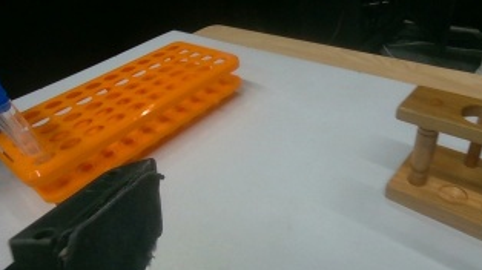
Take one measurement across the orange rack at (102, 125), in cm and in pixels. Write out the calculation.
Real size ≈ 24.0 cm
Edges: (13, 173), (226, 53)
Size in the image = √((226 - 13)² + (173 - 53)²) = 244 px
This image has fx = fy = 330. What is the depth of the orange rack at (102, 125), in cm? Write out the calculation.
Distance = focal length × real size / size in the image = 330 × 24.0 / 244 = 32.5 cm
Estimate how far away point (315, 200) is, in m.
0.272
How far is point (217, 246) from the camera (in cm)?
24.8
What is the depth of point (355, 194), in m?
0.272
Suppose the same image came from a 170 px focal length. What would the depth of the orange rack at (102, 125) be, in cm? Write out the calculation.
Distance = focal length × real size / size in the image = 170 × 24.0 / 244 = 16.7 cm
